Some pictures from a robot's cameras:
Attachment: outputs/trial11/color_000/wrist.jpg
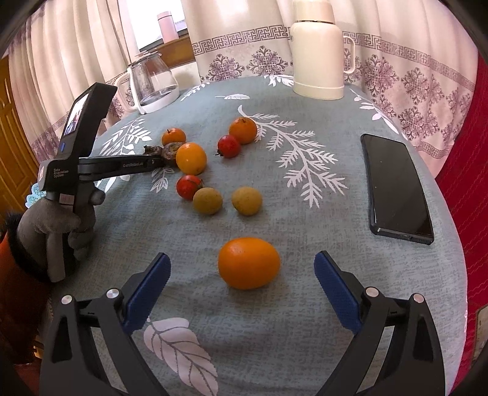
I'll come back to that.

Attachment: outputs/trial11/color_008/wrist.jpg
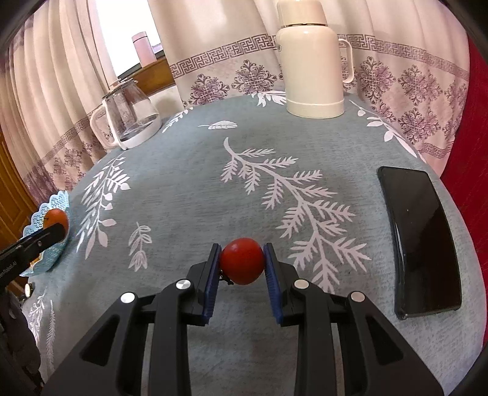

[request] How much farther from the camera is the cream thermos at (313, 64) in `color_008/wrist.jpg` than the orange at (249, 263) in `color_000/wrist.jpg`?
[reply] 13 centimeters
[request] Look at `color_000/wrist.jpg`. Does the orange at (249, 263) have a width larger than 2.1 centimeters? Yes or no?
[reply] yes
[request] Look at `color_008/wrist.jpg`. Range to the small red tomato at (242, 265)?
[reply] 10 centimeters
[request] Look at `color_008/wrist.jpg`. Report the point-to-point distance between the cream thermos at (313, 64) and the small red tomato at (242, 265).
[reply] 32 centimeters
